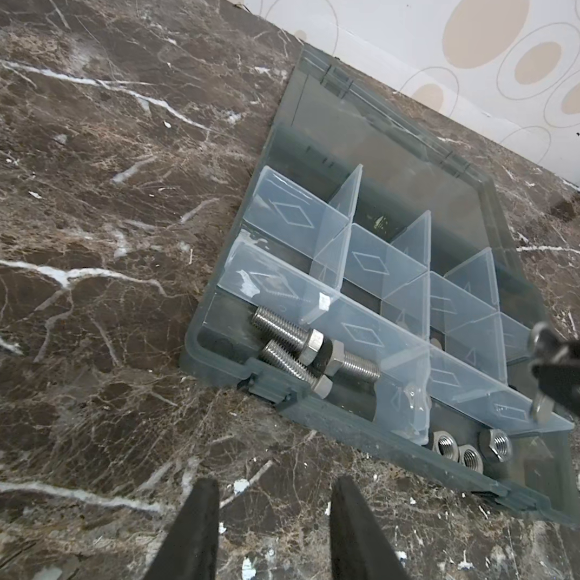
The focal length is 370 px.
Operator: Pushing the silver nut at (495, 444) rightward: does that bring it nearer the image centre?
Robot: No
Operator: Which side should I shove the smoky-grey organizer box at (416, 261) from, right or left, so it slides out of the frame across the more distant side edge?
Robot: Right
